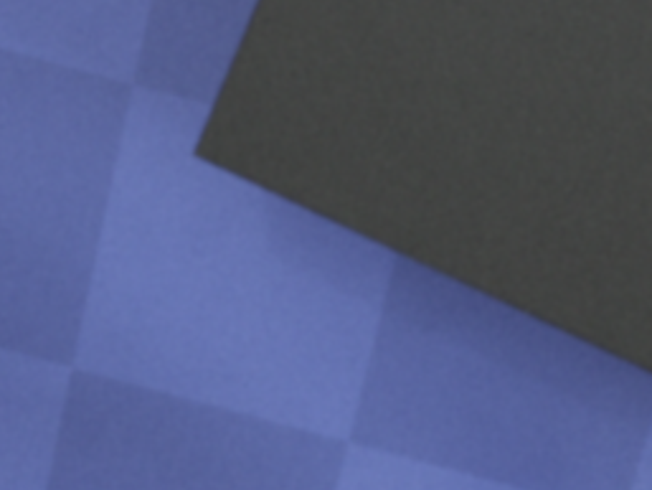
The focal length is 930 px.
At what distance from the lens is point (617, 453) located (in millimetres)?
154

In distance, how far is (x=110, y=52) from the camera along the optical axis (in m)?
0.173

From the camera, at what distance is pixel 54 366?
6.94 inches

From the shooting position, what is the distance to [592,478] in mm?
155

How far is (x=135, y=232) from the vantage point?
0.172m

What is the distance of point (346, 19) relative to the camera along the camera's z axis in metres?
0.129

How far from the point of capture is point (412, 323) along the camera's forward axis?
0.531 feet
